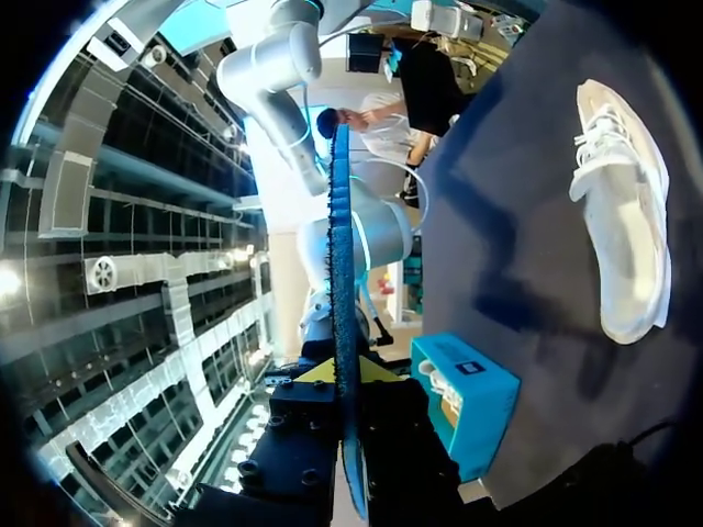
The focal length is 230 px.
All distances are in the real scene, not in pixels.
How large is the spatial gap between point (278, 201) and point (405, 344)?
208.1cm

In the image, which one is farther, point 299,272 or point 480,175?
point 299,272

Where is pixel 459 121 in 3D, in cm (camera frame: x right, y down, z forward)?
(31.3, -41.9, 50.9)

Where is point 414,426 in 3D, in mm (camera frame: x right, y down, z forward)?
(22, 54, 64)

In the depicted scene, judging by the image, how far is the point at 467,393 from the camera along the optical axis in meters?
0.331

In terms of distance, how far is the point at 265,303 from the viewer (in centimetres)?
716.8

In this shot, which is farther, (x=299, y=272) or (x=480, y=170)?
(x=299, y=272)

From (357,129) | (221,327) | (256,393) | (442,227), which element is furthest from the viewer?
(256,393)

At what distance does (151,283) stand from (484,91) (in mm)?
5458

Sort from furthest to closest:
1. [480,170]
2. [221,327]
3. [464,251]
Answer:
1. [221,327]
2. [464,251]
3. [480,170]

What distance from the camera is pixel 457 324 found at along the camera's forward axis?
64.2 centimetres

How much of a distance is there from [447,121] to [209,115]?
6.196 m

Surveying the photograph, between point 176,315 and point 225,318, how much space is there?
1.816m

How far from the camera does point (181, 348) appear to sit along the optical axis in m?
3.758

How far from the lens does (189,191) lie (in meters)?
4.305

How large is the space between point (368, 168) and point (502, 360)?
6.761 ft

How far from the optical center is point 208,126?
14.401ft

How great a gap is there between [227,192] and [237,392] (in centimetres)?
591.5

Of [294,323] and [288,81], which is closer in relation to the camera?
[288,81]

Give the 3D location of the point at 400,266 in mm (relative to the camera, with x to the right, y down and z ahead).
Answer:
(394, -19, 1775)

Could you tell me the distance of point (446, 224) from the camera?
0.715 m

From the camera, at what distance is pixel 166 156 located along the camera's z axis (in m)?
3.439

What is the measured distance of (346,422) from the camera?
7.6 cm
